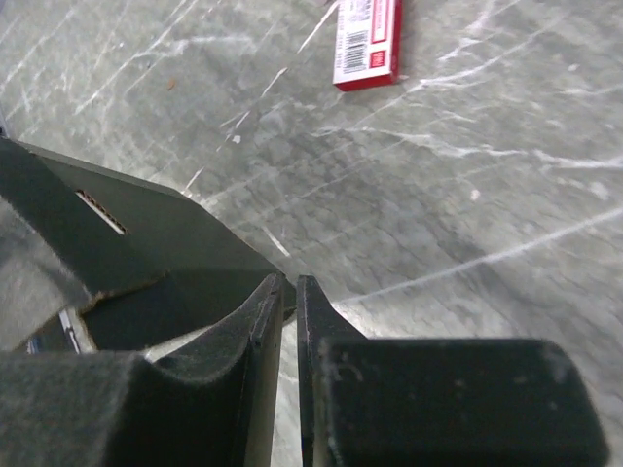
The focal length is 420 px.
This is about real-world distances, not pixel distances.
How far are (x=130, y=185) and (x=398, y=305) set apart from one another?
0.536ft

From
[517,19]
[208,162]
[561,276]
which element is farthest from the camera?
[208,162]

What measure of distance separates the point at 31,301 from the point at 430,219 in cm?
18.7

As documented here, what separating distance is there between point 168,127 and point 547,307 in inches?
12.30

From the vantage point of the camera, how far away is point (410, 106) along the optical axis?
0.813ft

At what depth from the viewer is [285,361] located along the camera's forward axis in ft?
0.89

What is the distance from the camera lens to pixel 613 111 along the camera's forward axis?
194 mm

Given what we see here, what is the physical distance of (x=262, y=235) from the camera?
294 millimetres

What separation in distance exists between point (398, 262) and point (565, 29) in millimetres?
144

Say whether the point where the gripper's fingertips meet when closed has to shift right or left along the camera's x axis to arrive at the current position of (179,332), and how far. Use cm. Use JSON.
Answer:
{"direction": "left", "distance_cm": 3.8}

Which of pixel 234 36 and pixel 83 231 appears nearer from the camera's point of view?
pixel 83 231

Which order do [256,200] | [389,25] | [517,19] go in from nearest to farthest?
[517,19] → [389,25] → [256,200]

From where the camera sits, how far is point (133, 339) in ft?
0.42

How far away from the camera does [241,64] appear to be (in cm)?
32.5

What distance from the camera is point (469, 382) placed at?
3.2 centimetres

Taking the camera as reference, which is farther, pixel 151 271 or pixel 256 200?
pixel 256 200

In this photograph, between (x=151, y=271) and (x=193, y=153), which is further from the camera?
(x=193, y=153)

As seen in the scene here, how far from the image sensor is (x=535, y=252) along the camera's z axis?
0.20 metres

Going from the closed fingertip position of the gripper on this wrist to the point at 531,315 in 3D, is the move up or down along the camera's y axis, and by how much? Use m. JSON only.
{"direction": "down", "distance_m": 0.021}

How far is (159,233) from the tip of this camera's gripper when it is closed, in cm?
8.2

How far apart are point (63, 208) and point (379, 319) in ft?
0.55

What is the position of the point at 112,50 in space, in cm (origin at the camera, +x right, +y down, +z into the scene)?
(-20.4, -18.8, 42.6)

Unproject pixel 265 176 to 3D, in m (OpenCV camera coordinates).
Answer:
(-0.033, -0.040, 0.299)

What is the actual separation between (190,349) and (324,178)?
0.664 ft

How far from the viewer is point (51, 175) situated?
16.5 centimetres

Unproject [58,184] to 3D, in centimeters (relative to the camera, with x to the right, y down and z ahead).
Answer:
(-9.9, -1.9, 16.3)

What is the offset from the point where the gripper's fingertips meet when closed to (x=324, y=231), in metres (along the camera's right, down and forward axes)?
(0.015, -0.020, 0.119)
